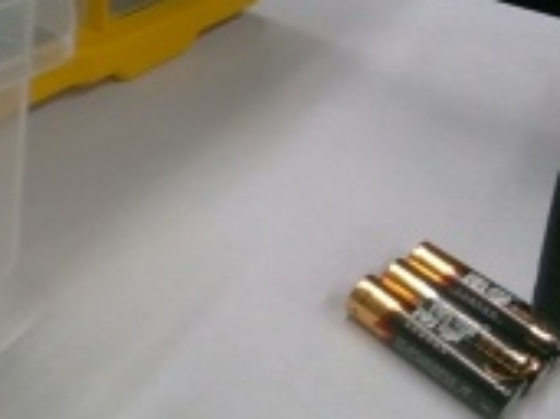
farther from lens, pixel (149, 266) or pixel (139, 86) - Pixel (139, 86).
farther from lens, pixel (145, 99) or the batteries at (453, 325) - Pixel (145, 99).
farther from lens, pixel (512, 328) or pixel (378, 112) - Pixel (378, 112).
pixel (476, 214) range from camera - 29.0 cm.
pixel (489, 217) depth estimate - 29.0 cm.
